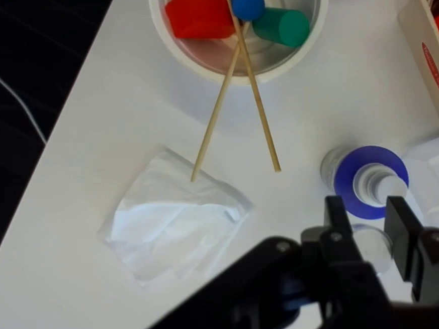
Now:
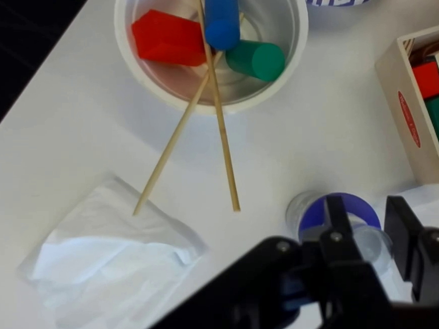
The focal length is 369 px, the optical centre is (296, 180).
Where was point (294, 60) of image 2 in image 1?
[319, 23]
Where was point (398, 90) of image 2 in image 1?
[422, 41]
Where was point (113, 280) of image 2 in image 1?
[176, 237]
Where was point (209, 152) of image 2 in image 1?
[246, 118]
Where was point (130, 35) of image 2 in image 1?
[165, 17]
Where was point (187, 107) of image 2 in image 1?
[223, 80]
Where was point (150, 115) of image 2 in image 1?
[190, 89]
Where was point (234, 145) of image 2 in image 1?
[268, 110]
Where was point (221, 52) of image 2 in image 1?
[248, 22]
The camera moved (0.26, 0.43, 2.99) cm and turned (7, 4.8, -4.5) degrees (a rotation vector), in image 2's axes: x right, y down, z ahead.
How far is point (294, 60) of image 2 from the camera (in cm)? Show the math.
Same point in image 1: (319, 23)
Lens distortion: small
With the camera's turn undone = (319, 23) rotated by (-7, -4.8, 4.5) degrees = (298, 75)
Disparity in y = 75 - 60 = 15 px
Pixels from centre = 75 - 180 = -105 px
Depth = (focal length * move down - pixels from centre * move ahead) / disparity = (369 * 0.43 - (-105) * 2.99) / 15 = (158.67 - (-313.95)) / 15 = 472.62 / 15 = 31.5 cm
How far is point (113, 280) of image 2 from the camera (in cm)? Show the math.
Same point in image 1: (176, 237)
Lens distortion: small
With the camera's turn undone = (176, 237) rotated by (-7, -4.8, 4.5) degrees = (131, 275)
Disparity in x = 131 - 113 = 18 px
Pixels from centre = 131 - 296 = -165 px
Depth = (focal length * move right - pixels from centre * move ahead) / disparity = (369 * 0.26 - (-165) * 2.99) / 18 = (95.94 - (-493.35)) / 18 = 589.29 / 18 = 32.7 cm
